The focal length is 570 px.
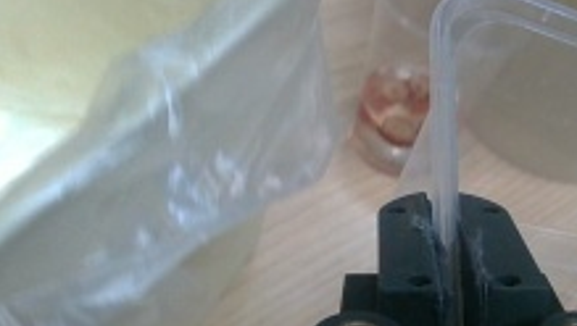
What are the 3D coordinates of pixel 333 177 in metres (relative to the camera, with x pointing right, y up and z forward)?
(0.023, -0.007, 0.288)

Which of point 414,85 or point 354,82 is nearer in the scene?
point 414,85

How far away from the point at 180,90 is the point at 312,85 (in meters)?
0.051

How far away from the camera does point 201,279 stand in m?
0.203

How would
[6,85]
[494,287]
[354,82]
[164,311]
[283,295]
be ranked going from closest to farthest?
[494,287] → [164,311] → [283,295] → [6,85] → [354,82]

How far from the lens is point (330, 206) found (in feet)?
0.908

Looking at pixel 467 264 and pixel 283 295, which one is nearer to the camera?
pixel 467 264

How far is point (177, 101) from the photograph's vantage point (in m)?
0.114

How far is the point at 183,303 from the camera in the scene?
0.651 feet

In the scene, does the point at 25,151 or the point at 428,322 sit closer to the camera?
the point at 428,322

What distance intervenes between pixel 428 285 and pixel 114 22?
0.641ft

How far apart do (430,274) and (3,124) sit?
0.777 ft

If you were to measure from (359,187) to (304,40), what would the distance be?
0.150m

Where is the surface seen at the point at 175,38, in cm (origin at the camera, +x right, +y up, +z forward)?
(-2.2, 2.4, 12.1)

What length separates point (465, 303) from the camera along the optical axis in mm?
83

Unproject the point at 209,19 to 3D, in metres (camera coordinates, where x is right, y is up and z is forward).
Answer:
(-0.015, 0.029, 0.125)

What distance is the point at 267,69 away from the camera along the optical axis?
0.136 meters

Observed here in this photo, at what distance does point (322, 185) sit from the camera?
28.4cm

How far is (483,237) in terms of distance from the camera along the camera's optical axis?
89 mm

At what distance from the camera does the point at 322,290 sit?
247 mm

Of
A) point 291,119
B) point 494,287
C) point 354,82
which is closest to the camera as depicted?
point 494,287

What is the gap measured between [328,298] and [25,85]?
161 mm
